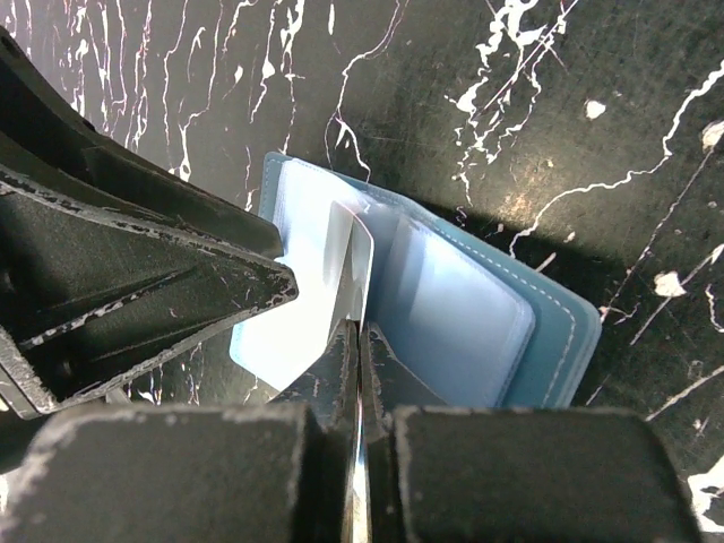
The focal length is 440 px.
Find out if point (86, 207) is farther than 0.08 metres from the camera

Yes

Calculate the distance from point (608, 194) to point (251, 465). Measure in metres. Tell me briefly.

approx 0.116 metres

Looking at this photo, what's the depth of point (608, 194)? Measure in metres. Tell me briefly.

Estimated at 0.116 metres.

